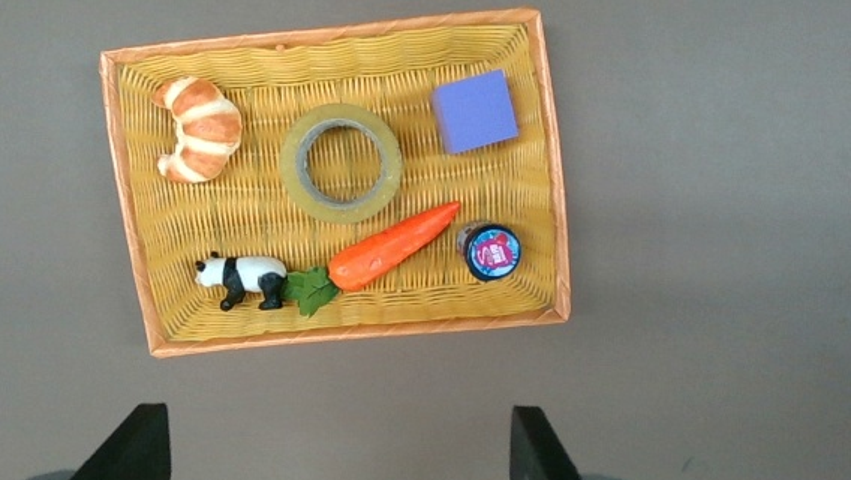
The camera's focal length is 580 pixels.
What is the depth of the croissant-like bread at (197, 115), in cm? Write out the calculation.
True size ≈ 9.4 cm
Opposite edges: (195, 79), (202, 181)
Apparent size = sqrt((202 - 195)^2 + (181 - 79)^2) = 102 px
Depth = focal length * true size / apparent size = 580 * 9.4 / 102 = 53.5 cm
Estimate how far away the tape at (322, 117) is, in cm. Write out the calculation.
True size ≈ 11.1 cm
Opposite edges: (280, 163), (402, 163)
Apparent size = 402 - 280 = 122 px
Depth = focal length * true size / apparent size = 580 * 11.1 / 122 = 52.8 cm
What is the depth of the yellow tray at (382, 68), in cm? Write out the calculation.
True size ≈ 39.6 cm
Opposite edges: (121, 206), (560, 162)
Apparent size = sqrt((560 - 121)^2 + (206 - 162)^2) = 441 px
Depth = focal length * true size / apparent size = 580 * 39.6 / 441 = 52.1 cm
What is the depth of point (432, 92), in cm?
57.1
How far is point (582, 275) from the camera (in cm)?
58.6
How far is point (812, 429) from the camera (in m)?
0.59
